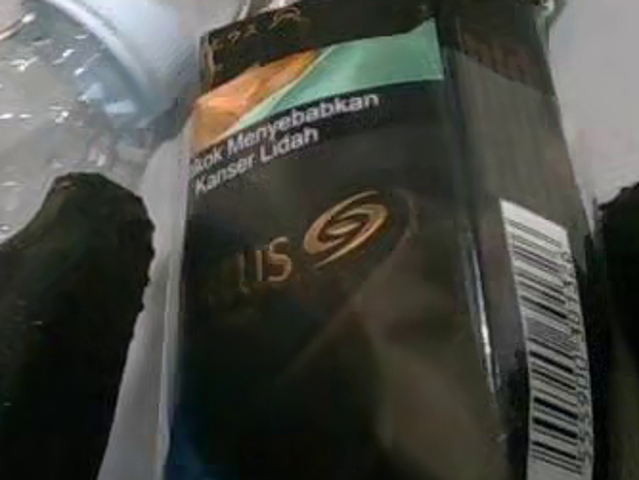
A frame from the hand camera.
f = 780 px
Input: Estimate how far from the lens the surface at x=90, y=113 is.
Output: Roughly 131 mm.
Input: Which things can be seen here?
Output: A black cigarette pack, a clear plastic item with a light blue part, and dark gripper fingers at the sides.
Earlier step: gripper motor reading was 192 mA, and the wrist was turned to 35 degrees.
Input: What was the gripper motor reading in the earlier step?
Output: The gripper motor reading was 192 mA.
Input: Relative to the camera, is the surface at x=404, y=306 nearer than the surface at x=374, y=20? Yes or no?
Output: Yes.
Input: the depth at the black cigarette pack near x=377, y=276?
Output: Roughly 80 mm.
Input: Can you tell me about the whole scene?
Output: A dark pack with a gold swirl and a barcode fills the middle of the view, with a dark gripper finger at each side. Behind it at the upper left is something clear and plastic with a light blue part. The background is pale grey.
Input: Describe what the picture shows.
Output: A close view of a black pack with a gold swirl logo, a printed warning and a barcode on its side, with dark fingers on either side.
